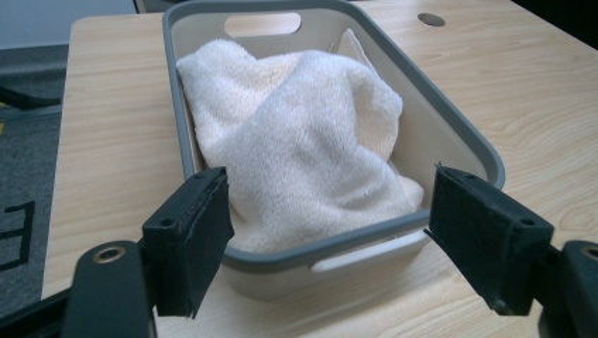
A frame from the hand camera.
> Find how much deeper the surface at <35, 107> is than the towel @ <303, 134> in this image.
about 87.6 centimetres
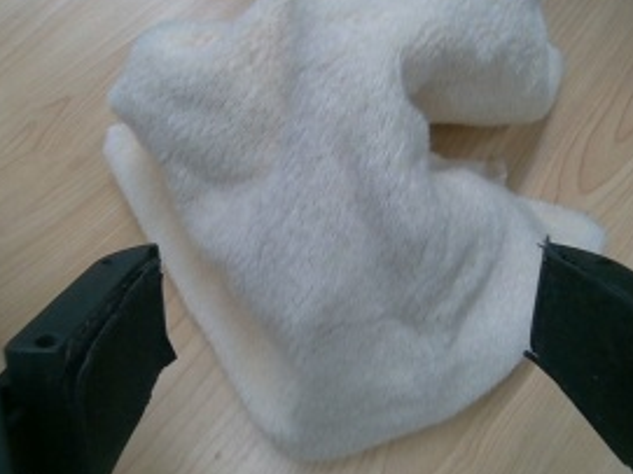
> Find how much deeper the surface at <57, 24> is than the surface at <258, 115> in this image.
about 15.6 centimetres
